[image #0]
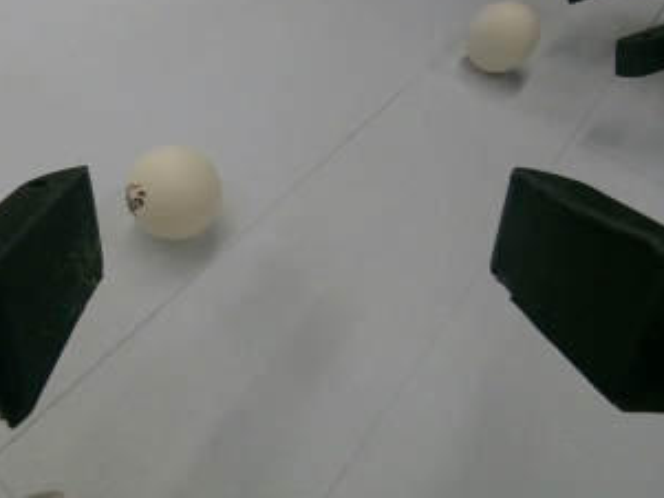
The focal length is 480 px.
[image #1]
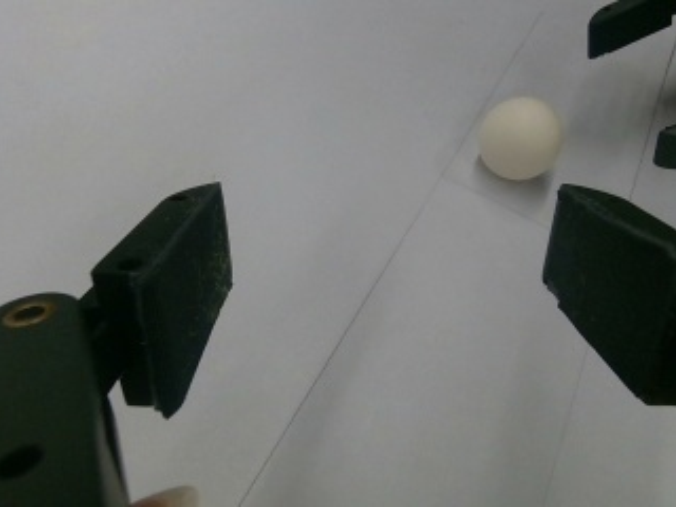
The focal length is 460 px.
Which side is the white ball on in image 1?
Right.

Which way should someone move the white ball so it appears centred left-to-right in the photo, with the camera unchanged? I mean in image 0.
Right.

